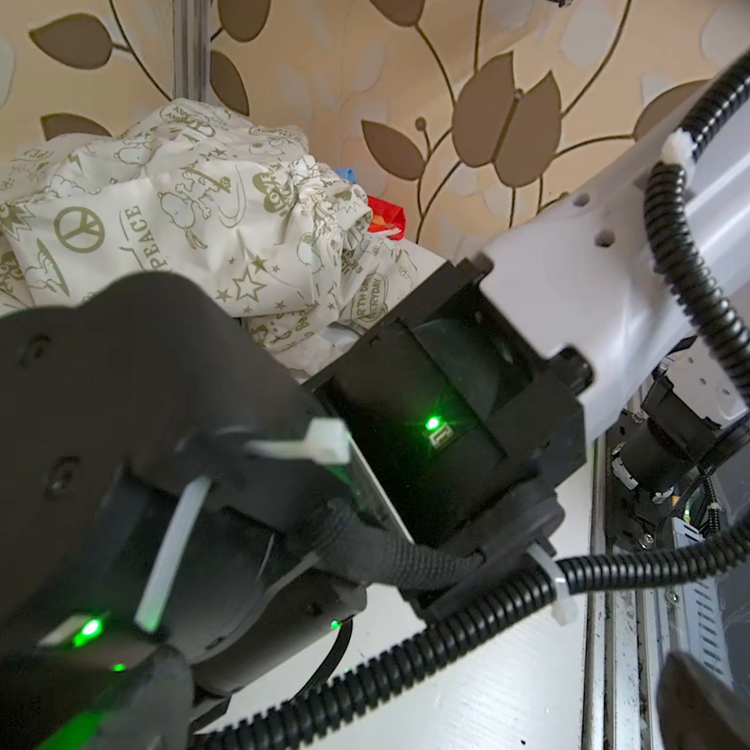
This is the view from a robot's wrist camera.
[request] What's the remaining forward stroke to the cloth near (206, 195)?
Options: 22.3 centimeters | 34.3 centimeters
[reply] 34.3 centimeters
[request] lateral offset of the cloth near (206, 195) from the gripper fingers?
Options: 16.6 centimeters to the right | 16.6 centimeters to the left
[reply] 16.6 centimeters to the left
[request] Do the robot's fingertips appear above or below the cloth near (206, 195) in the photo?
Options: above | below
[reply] below
